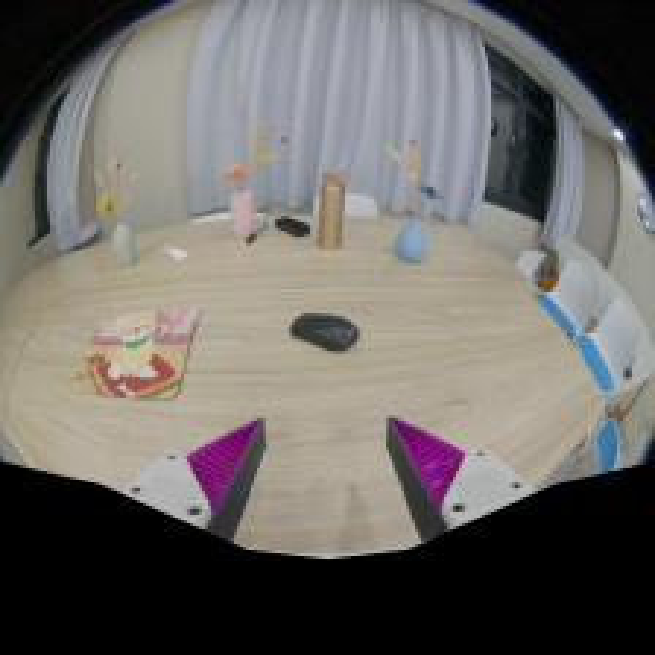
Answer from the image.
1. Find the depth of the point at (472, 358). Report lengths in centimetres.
40.9
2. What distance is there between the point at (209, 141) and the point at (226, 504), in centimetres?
135.5
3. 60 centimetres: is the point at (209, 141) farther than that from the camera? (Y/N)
Y
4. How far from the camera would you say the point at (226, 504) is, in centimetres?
7.4
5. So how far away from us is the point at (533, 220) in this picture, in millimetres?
1447
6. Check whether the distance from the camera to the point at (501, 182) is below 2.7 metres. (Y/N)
Y
